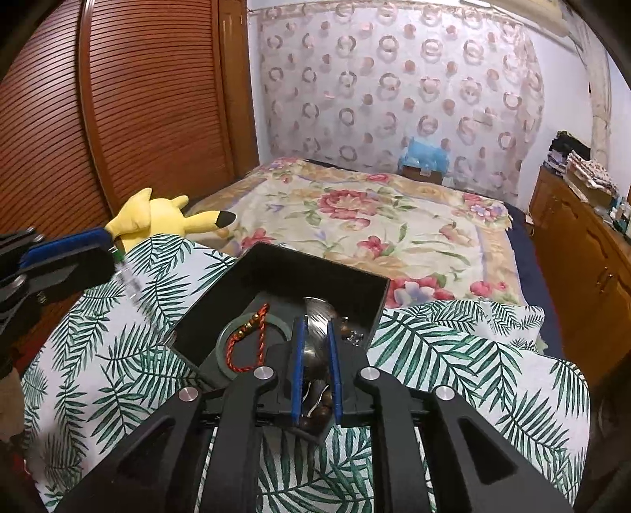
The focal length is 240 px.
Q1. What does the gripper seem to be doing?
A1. Handling jewelry in a box

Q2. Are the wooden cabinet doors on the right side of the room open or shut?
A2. The cabinet doors are shut.

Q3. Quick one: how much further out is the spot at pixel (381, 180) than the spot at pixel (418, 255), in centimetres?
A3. 42.8 centimetres

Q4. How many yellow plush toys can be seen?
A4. There is one yellow plush toy.

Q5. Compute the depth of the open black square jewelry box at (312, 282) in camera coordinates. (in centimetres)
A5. 21.4 centimetres

